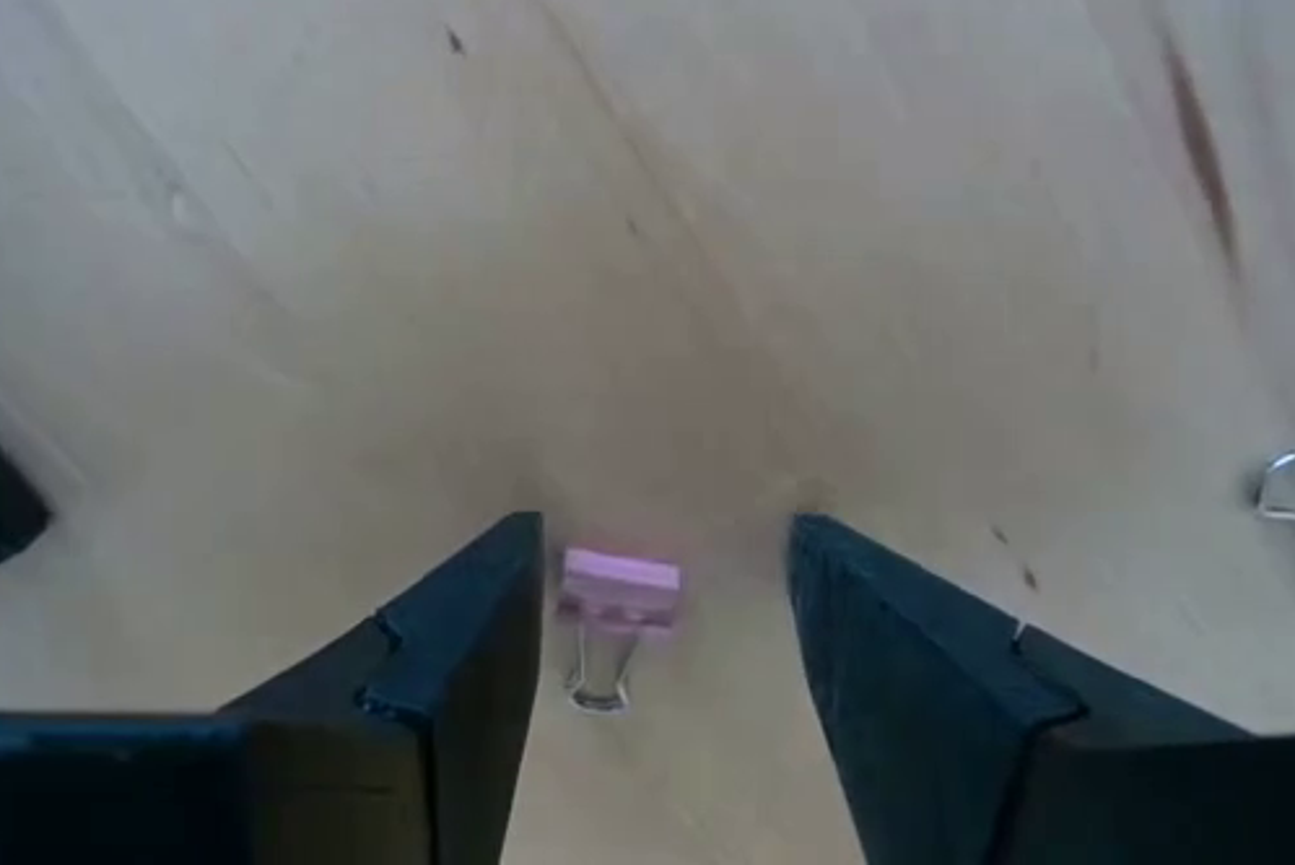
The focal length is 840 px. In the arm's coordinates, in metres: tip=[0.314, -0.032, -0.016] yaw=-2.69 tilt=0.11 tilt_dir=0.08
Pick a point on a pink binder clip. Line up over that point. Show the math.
Pink binder clip: pixel (611, 598)
Where the gripper would land: (674, 553)
Gap right in the picture ≈ -0.008 m
Gap up in the picture ≈ -0.005 m
Picture right, in the arm's axes = (cos(yaw), sin(yaw)) = (cos(-2.69), sin(-2.69)) = (-0.900, -0.436)
Picture up, in the arm's axes = (-sin(yaw), cos(yaw)) = (0.436, -0.900)
Move = gap right × picture right + gap up × picture up = -0.008 × (-0.900, -0.436) + (-0.005) × (0.436, -0.900) = (0.005, 0.008) m
Goal = tip + move = (0.314, -0.032) + (0.005, 0.008) = (0.319, -0.024) m
Distance to move = √(0.005² + 0.008²) = 0.009 m
Already lined up (within 0.02 m)? 0.009 < 0.02, so yes
